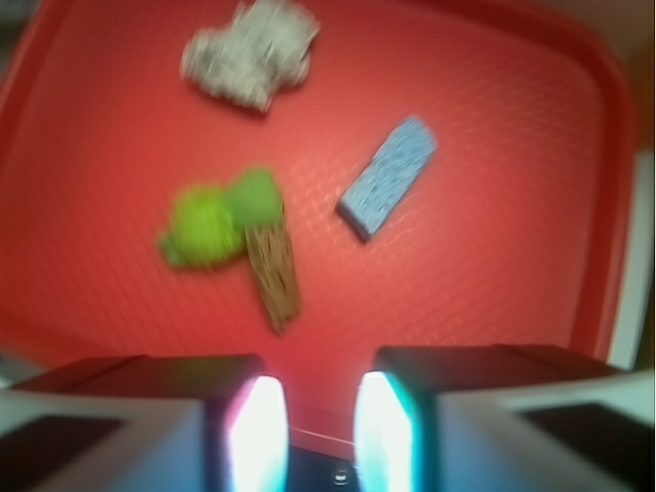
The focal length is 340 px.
> Estimate depth: the wood chip near column 274, row 272. In mm, please. Answer in a sentence.
The wood chip near column 274, row 272 is at a depth of 188 millimetres.
> Tell me how far into the scene point column 422, row 268 sits, measured from the camera. In mm, please. Answer in a sentence.
The distance from the camera to point column 422, row 268 is 206 millimetres.
> Camera distance of point column 415, row 149? In mm, please. Answer in a sentence.
The camera sees point column 415, row 149 at a depth of 193 millimetres.
> What distance separates point column 395, row 226 from the camera? In mm, please. Answer in a sentence.
Point column 395, row 226 sits 207 millimetres from the camera.
> If you measured straight from point column 539, row 216 to the wood chip near column 274, row 272 with a ruler, what would you get? In mm, please. Answer in a sentence.
The estimated distance from the wood chip near column 274, row 272 to point column 539, row 216 is 173 millimetres.
> Estimate the real-world distance between point column 422, row 268 and point column 415, row 149. In mm, please. Answer in a sentence.
The 3D distance between point column 422, row 268 and point column 415, row 149 comes to 71 millimetres.
> Compute the norm of the vector from point column 457, row 43 to point column 393, row 323. In mm, please. Answer in a sentence.
Measured in 3D, the distance from point column 457, row 43 to point column 393, row 323 is 192 millimetres.
